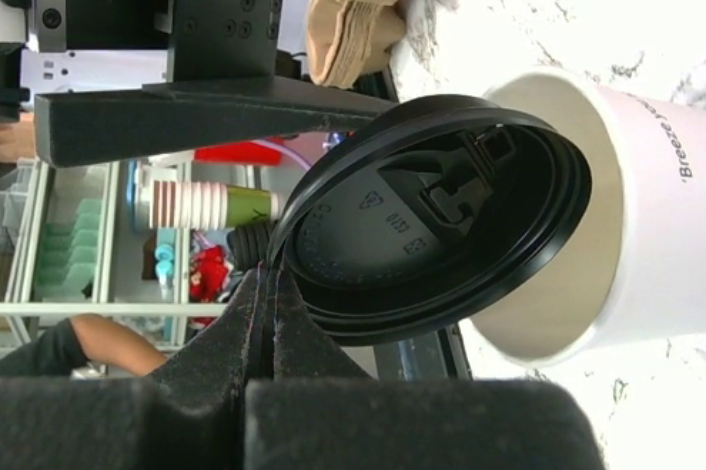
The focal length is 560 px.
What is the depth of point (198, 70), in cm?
20.2
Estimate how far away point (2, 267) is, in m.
2.293
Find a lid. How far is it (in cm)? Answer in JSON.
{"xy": [425, 218], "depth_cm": 16.6}
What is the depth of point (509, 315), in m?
0.182
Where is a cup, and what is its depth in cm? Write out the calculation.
Pixel: (648, 269)
Edge pixels: (609, 90), (609, 345)
Size in the image = 345 - 90 = 255 px
Real size ~ 6.6 cm
Depth = focal length * real size / size in the image = 560 * 6.6 / 255 = 14.5 cm
